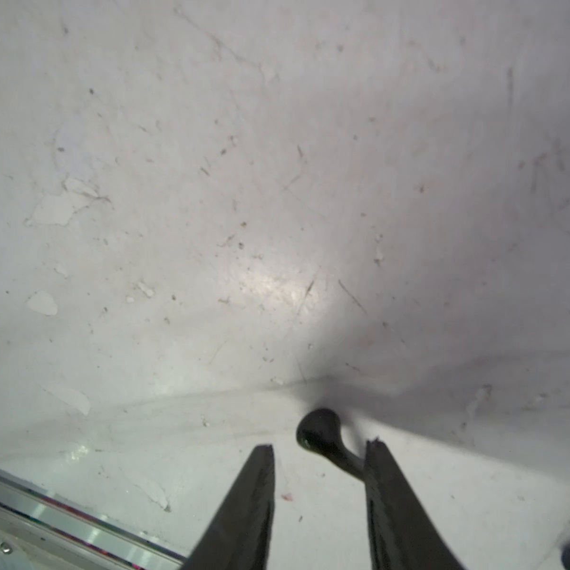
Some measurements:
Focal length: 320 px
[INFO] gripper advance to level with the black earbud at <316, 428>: 1 centimeter
